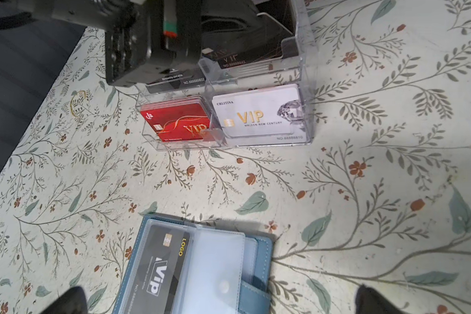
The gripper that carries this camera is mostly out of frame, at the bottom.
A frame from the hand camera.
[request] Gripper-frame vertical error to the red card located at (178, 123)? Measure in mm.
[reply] In the tool frame, the vertical correction needed to align with the red card located at (178, 123) is 31 millimetres down.
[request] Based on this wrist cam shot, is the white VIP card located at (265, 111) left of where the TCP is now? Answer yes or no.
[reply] No
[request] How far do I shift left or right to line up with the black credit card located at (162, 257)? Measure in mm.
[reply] Roughly 57 millimetres to the left for the black credit card located at (162, 257).
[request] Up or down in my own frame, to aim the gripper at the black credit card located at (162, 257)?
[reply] To aim directly at the black credit card located at (162, 257), the end effector must shift, in its own frame, down.
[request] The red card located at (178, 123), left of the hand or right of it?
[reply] I'm going with left.
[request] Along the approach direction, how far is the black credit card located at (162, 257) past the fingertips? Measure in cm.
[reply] It's 13.6 centimetres.
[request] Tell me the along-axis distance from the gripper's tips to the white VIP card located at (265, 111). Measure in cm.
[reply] 18.3 centimetres more.
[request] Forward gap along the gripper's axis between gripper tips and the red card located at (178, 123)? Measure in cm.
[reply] Roughly 23.0 centimetres ahead of the tips.
